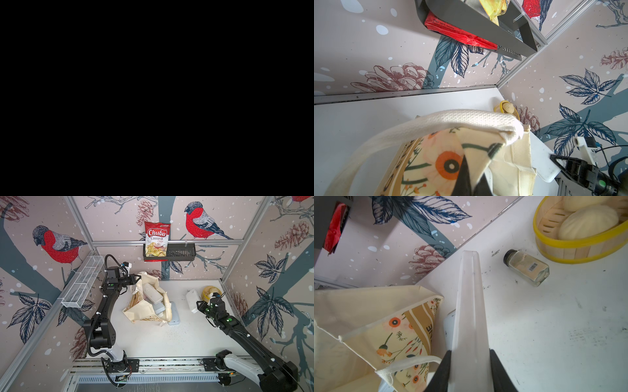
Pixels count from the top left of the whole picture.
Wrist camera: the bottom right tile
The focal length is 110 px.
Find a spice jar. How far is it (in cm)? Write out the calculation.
Position in the image: (526, 267)
Endpoints: (506, 252), (546, 278)
Apparent size = sqrt((546 - 506)**2 + (278 - 252)**2) = 48 px
Physical size ~ 11.2 cm
Distance = focal length * physical size / apparent size = 110 * 11.2 / 48 = 25.7 cm
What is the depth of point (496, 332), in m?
0.29
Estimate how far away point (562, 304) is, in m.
0.23
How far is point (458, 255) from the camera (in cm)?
50.0
